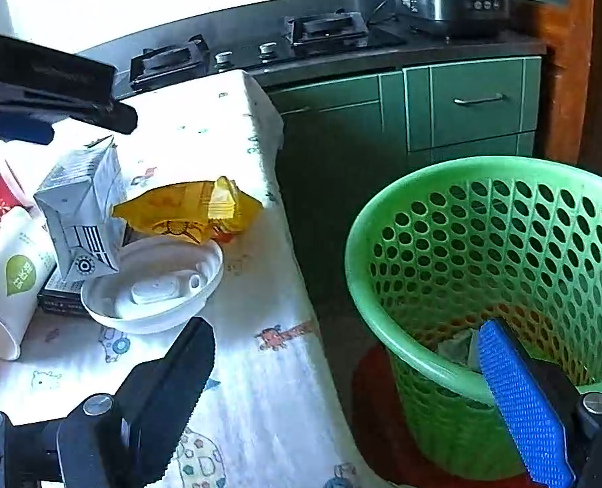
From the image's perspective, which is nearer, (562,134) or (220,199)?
(220,199)

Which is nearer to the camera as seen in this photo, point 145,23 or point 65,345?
point 65,345

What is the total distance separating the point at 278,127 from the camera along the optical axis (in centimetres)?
74.9

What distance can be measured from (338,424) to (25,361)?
20.8 centimetres

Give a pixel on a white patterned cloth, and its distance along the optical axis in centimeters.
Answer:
[239,402], 18.6 centimeters

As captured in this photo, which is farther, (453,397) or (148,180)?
(148,180)

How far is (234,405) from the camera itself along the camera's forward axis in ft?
0.61

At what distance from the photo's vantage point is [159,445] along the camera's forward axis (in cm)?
7.3

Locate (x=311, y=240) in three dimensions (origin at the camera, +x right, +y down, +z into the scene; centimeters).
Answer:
(2.7, -1.0, 105.1)

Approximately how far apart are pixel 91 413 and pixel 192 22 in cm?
132.6

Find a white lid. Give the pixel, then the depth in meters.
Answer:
(155, 287), 0.250 meters

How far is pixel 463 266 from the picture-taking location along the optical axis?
16.23 inches

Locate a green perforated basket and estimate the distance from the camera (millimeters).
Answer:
[526, 255], 385 millimeters

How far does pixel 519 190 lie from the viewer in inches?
14.03

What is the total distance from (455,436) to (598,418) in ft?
0.83

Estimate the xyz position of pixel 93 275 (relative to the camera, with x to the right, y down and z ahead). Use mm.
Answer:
(-130, 22, 234)

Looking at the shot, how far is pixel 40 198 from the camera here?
201mm

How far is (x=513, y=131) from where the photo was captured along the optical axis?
0.93 meters

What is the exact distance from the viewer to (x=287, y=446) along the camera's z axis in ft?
0.54

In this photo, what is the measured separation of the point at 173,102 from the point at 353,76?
1.283 feet
